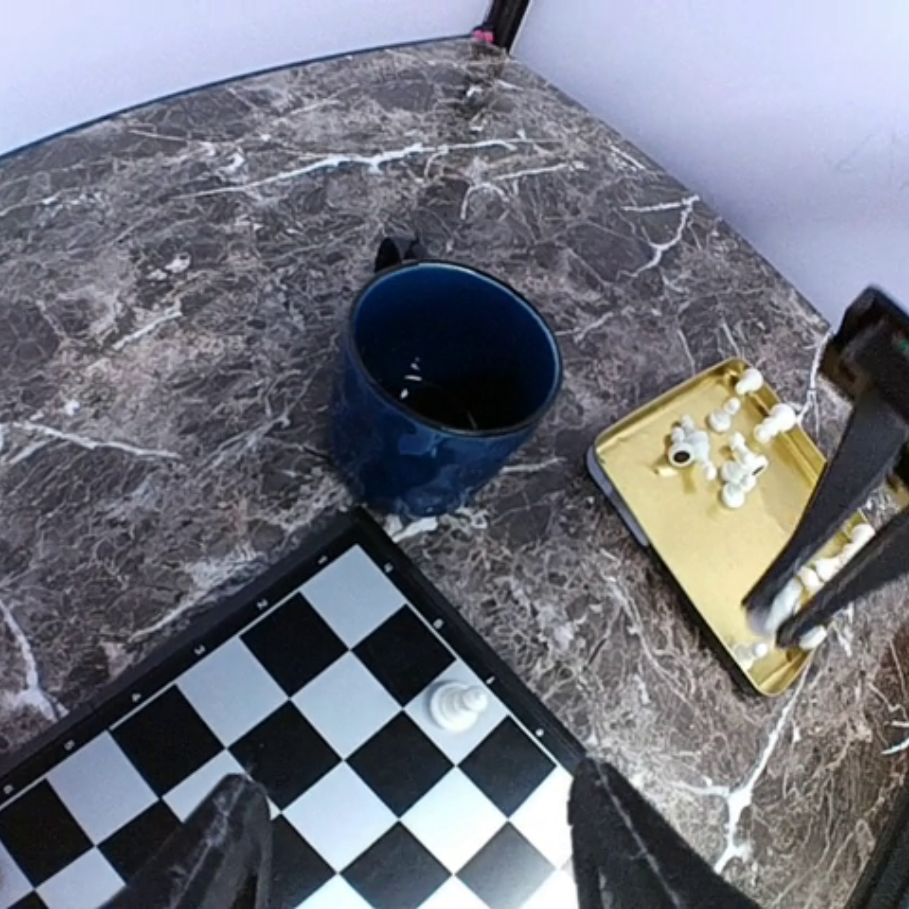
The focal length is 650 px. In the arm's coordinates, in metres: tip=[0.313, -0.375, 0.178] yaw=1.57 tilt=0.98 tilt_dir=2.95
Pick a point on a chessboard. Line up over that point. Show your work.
Chessboard: pixel (298, 686)
Spot straight below the gripper: (314, 803)
Gap right in the image ≈ -0.008 m
Gap up in the image ≈ 0.045 m
Image right, in the arm's axes = (cos(yaw), sin(yaw)) = (cos(1.57), sin(1.57)) = (0.001, 1.000)
Image up, in the arm's axes = (-sin(yaw), cos(yaw)) = (-1.000, 0.001)
Move = gap right × image right + gap up × image up = -0.008 × (0.001, 1.000) + 0.045 × (-1.000, 0.001) = (-0.045, -0.008) m
Target = tip + move = (0.313, -0.375) + (-0.045, -0.008) = (0.268, -0.383) m
Length of the move = √((-0.045)² + (-0.008)²) = 0.046 m
Lined up before moving (within 0.02 m)? 0.046 ≥ 0.02, so no
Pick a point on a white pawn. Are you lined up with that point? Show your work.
White pawn: pixel (457, 705)
Spot straight below the gripper: (314, 803)
Gap right in the image ≈ 0.053 m
Gap up in the image ≈ 0.039 m
Image right, in the arm's axes = (cos(yaw), sin(yaw)) = (cos(1.57), sin(1.57)) = (0.001, 1.000)
Image up, in the arm's axes = (-sin(yaw), cos(yaw)) = (-1.000, 0.001)
Move = gap right × image right + gap up × image up = 0.053 × (0.001, 1.000) + 0.039 × (-1.000, 0.001) = (-0.039, 0.053) m
Target = tip + move = (0.313, -0.375) + (-0.039, 0.053) = (0.274, -0.322) m
Length of the move = √((-0.039)² + 0.053²) = 0.066 m
Lined up (within 0.02 m)? 0.066 ≥ 0.02, so no
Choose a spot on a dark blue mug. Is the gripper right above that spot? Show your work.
Dark blue mug: pixel (449, 360)
Spot straight below the gripper: (314, 803)
Gap right in the image ≈ 0.055 m
Gap up in the image ≈ 0.201 m
Image right, in the arm's axes = (cos(yaw), sin(yaw)) = (cos(1.57), sin(1.57)) = (0.001, 1.000)
Image up, in the arm's axes = (-sin(yaw), cos(yaw)) = (-1.000, 0.001)
Move = gap right × image right + gap up × image up = 0.055 × (0.001, 1.000) + 0.201 × (-1.000, 0.001) = (-0.201, 0.055) m
Target = tip + move = (0.313, -0.375) + (-0.201, 0.055) = (0.112, -0.320) m
Length of the move = √((-0.201)² + 0.055²) = 0.208 m
Lined up (within 0.02 m)? 0.208 ≥ 0.02, so no
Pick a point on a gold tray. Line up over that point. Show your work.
Gold tray: pixel (714, 548)
Spot straight below the gripper: (314, 803)
Gap right in the image ≈ 0.218 m
Gap up in the image ≈ 0.125 m
Image right, in the arm's axes = (cos(yaw), sin(yaw)) = (cos(1.57), sin(1.57)) = (0.001, 1.000)
Image up, in the arm's axes = (-sin(yaw), cos(yaw)) = (-1.000, 0.001)
Move = gap right × image right + gap up × image up = 0.218 × (0.001, 1.000) + 0.125 × (-1.000, 0.001) = (-0.125, 0.218) m
Target = tip + move = (0.313, -0.375) + (-0.125, 0.218) = (0.188, -0.157) m
Length of the move = √((-0.125)² + 0.218²) = 0.251 m
Lined up before moving (within 0.02 m)? 0.251 ≥ 0.02, so no
